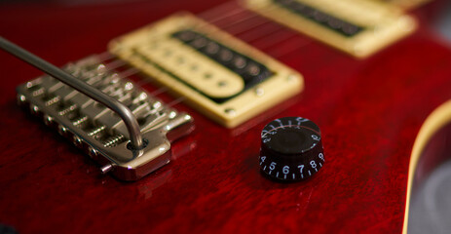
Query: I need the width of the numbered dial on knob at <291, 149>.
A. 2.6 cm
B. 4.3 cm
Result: A
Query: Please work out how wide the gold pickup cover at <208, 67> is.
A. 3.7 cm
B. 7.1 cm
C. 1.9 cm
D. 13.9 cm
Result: A
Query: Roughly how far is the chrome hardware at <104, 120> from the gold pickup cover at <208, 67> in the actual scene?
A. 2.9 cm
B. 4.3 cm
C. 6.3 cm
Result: C
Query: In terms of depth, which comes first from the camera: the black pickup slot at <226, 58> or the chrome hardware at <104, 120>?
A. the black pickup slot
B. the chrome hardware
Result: B
